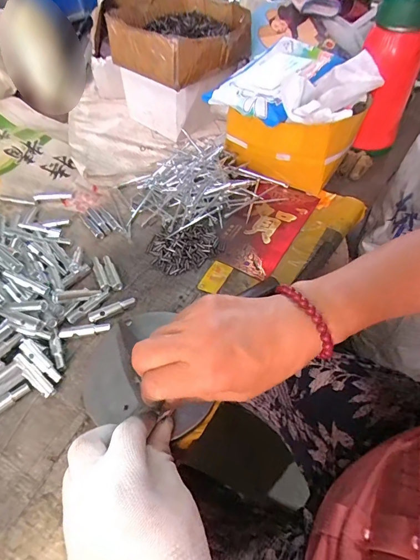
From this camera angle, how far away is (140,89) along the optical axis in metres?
0.552

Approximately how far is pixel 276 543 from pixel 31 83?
2.545 ft

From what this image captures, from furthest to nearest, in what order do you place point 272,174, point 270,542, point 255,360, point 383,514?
point 272,174
point 270,542
point 383,514
point 255,360

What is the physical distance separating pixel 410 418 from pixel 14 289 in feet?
1.579

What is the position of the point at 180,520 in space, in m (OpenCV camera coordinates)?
(-0.019, 0.154, 0.225)

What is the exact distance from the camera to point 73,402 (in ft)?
1.056

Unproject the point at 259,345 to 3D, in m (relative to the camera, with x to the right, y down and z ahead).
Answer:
(0.036, 0.047, 0.252)

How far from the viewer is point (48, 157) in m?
0.541

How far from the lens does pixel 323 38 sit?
582 millimetres

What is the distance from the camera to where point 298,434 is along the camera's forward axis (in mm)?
468

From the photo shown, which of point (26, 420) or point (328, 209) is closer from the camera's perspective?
point (26, 420)

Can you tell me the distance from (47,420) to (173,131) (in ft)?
1.484

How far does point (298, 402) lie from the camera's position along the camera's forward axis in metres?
0.459

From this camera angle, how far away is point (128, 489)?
0.721ft

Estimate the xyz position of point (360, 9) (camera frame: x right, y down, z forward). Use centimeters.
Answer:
(22.9, -41.1, 53.3)

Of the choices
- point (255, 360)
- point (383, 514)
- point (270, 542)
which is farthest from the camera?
point (270, 542)

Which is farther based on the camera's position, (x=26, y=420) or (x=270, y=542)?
(x=270, y=542)

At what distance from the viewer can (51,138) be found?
0.562m

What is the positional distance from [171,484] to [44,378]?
0.519ft

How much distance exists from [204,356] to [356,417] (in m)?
0.295

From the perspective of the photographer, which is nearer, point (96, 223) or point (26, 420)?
point (26, 420)

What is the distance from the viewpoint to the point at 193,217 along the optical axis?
466mm

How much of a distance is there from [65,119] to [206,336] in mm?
552
